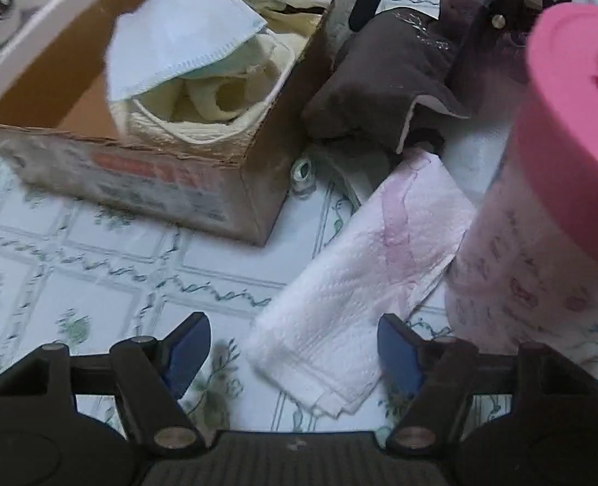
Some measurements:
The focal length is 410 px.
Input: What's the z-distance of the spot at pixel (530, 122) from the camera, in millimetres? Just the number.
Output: 87
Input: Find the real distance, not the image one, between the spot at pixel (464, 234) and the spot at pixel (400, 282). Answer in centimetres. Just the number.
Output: 4.0
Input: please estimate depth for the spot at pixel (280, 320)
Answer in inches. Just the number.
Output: 6.0
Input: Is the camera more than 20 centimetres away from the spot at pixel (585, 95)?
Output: No
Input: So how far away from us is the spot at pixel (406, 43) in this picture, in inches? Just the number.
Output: 7.0
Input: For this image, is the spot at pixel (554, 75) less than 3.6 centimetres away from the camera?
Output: No
